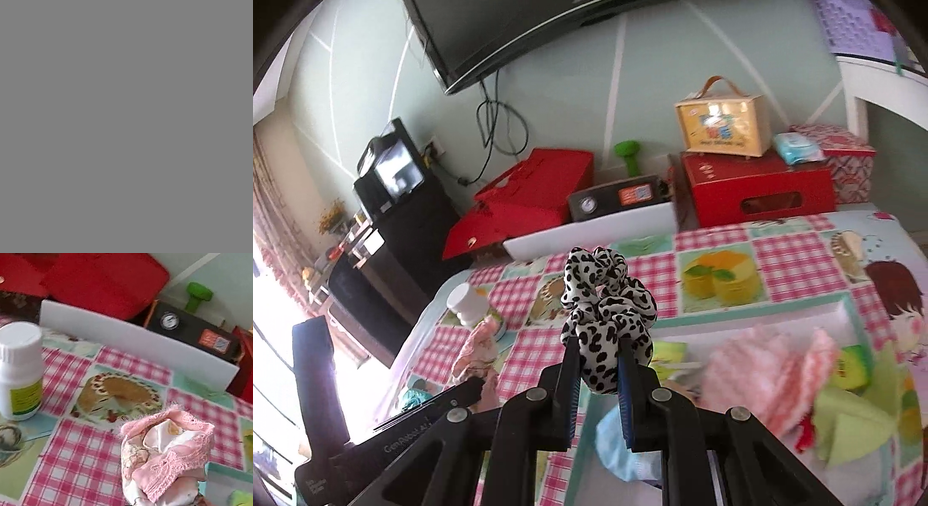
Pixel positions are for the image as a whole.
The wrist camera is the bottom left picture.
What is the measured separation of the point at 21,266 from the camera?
54.3 cm

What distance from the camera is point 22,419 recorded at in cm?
28.2

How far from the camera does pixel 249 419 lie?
0.396 metres

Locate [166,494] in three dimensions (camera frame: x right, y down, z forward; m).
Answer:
(0.017, 0.048, 0.099)

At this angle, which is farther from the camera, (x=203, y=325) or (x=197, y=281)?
(x=197, y=281)

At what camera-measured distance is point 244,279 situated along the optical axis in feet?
2.125

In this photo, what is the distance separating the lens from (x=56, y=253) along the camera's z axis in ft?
1.946

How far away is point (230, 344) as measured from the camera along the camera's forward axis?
0.473 metres

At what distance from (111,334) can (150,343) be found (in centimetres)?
7.5

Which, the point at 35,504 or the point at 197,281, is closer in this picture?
the point at 35,504

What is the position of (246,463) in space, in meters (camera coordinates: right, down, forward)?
(0.168, 0.112, 0.315)

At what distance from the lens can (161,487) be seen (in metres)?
0.101

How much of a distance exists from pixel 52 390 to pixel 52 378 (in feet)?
0.078

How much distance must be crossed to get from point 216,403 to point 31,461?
0.298 meters

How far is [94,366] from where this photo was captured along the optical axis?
390mm

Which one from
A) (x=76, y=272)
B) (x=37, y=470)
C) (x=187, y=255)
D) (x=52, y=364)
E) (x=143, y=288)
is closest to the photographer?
(x=37, y=470)

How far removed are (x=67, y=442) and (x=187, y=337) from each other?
303 mm
